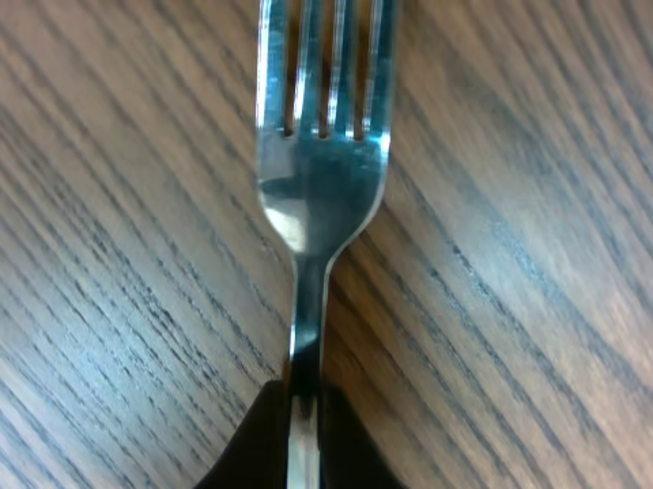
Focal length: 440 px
**Question:** how far away is the surface at column 172, row 302 from the camera in this shot
Tell me briefly.
**Answer:** Roughly 95 mm from the viewpoint.

**Question:** Give me the depth of the surface at column 90, row 55. Tell me briefly.
**Answer:** Maybe 83 mm.

**Question:** how much further back is the surface at column 237, row 283 compared to the surface at column 241, row 436
Tell me briefly.
**Answer:** About 26 mm.

**Question:** how far away is the surface at column 544, row 128 from the camera in this shot
Tell me briefly.
**Answer:** Approximately 86 mm.

**Question:** Looking at this photo, what's the depth of the surface at column 241, row 295? Tell me briefly.
**Answer:** 94 mm from the camera.

**Question:** Where along the depth axis is the surface at column 26, row 90, counting from the camera? Answer in a sentence.
**Answer:** That's 85 mm.

**Question:** Straight-line distance, the surface at column 237, row 283 to the surface at column 26, row 90? Tell me briefly.
**Answer:** About 57 mm.

